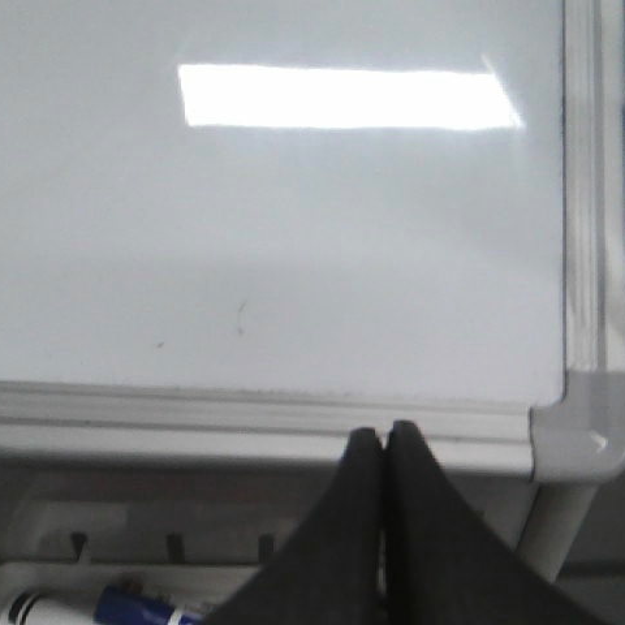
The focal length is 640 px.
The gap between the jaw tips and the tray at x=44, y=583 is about 263 mm.
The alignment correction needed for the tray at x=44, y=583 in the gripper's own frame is 159 mm to the left and 159 mm down.
